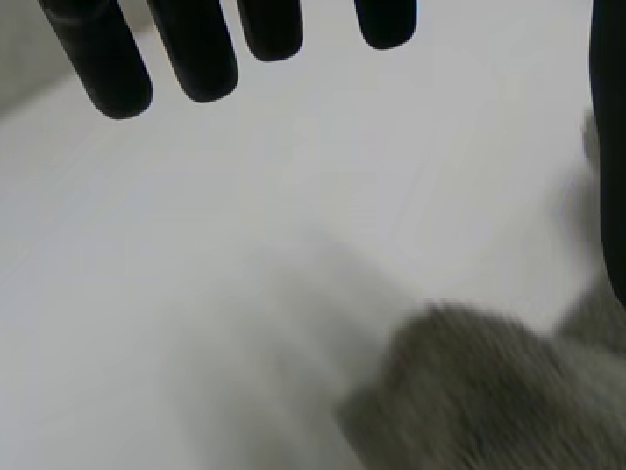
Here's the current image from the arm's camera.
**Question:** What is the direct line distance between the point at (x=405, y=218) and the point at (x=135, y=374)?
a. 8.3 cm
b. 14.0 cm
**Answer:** b

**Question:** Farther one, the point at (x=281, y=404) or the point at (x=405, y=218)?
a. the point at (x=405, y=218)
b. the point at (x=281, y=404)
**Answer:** a

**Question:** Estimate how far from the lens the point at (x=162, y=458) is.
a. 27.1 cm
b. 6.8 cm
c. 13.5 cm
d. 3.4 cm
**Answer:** a

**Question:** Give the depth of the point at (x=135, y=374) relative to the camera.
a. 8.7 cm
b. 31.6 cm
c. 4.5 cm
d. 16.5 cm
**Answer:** b

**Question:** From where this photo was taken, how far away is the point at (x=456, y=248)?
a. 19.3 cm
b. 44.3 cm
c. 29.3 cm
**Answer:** c

